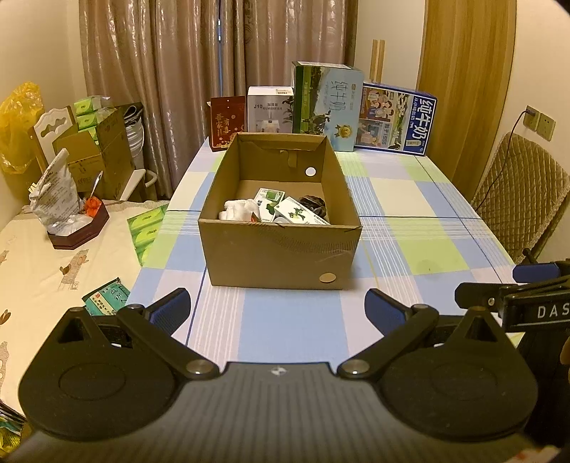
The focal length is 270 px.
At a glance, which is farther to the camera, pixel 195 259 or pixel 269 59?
pixel 269 59

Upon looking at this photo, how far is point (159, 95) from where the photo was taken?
1.473 metres

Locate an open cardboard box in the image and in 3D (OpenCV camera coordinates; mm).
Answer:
[278,253], at (-1, 37, 357)

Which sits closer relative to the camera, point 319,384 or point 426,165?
point 319,384

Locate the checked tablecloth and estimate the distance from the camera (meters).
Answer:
[409,228], 0.539 meters

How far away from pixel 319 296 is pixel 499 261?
446mm

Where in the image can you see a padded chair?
[519,199]

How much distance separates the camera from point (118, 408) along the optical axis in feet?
0.128

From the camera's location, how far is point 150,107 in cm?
146.9

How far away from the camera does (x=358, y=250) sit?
48.5cm

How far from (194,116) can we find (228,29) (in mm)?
639

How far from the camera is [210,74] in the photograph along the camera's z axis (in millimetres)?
1432

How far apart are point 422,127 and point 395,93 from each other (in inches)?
6.36

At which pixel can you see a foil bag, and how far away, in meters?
(53, 194), 0.809 meters

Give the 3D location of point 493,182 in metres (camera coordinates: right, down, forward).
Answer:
(0.933, -0.189, 0.866)

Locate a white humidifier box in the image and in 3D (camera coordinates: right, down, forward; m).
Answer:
(270, 110), at (-0.022, -0.335, 0.726)

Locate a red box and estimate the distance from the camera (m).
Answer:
[228, 121], 0.746 m

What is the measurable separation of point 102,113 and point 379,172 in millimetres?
1366

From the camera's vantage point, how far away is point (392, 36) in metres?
0.866

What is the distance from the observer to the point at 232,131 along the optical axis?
2.533ft

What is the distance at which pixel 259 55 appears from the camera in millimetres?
1369

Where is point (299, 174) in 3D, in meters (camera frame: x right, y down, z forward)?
(0.052, -0.126, 0.648)

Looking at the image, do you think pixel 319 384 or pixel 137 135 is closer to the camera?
pixel 319 384
